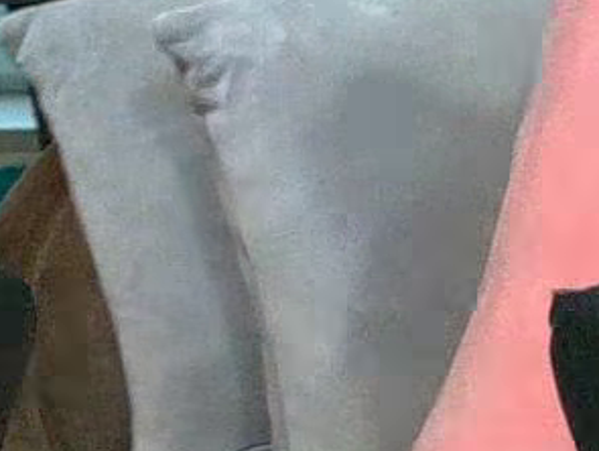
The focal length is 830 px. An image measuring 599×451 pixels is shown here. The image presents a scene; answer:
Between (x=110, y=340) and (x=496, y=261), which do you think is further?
(x=110, y=340)

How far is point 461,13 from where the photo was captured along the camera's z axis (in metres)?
0.455

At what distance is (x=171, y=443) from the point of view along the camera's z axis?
1.833 feet

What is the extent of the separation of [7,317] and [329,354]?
0.361m

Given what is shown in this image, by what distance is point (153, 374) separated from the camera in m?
0.551

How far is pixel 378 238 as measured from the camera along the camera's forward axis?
0.430 metres

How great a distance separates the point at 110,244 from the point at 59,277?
4.01 inches

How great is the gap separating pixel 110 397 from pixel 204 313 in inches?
5.63

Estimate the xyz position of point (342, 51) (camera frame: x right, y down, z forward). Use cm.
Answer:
(2.1, -8.9, 43.3)

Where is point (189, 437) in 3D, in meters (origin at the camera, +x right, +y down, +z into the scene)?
(-0.075, 0.144, 0.555)

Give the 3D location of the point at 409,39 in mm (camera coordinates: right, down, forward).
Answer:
(56, -96, 440)

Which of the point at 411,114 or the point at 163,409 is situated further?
the point at 163,409

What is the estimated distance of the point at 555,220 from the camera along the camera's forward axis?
239mm

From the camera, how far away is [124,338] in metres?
0.554

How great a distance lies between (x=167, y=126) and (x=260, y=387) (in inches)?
7.07

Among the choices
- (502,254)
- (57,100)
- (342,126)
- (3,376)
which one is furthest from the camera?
(57,100)

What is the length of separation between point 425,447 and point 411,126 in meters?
0.196

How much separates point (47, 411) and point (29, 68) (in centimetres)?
26.9

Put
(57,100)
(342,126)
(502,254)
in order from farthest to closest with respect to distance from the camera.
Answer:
1. (57,100)
2. (342,126)
3. (502,254)

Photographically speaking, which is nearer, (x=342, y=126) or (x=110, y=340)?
(x=342, y=126)

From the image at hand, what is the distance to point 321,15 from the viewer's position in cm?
43.8

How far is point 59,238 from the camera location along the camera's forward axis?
0.621 meters

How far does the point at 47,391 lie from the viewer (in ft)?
2.039
